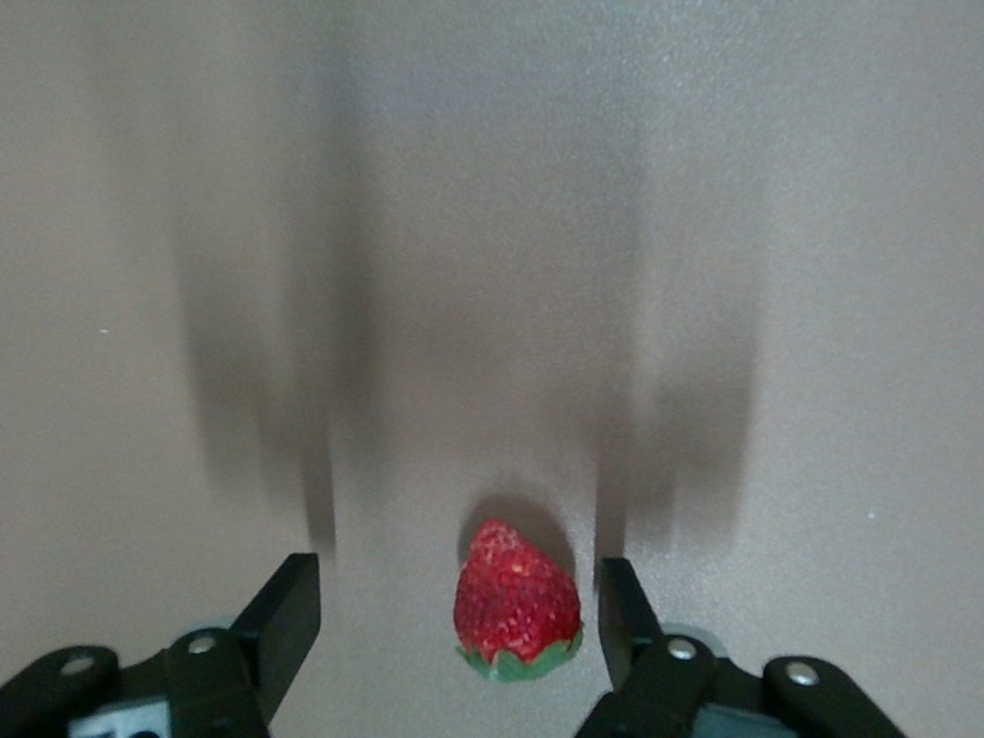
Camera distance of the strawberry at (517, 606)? It's 5 in away.
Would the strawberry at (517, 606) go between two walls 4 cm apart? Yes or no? yes
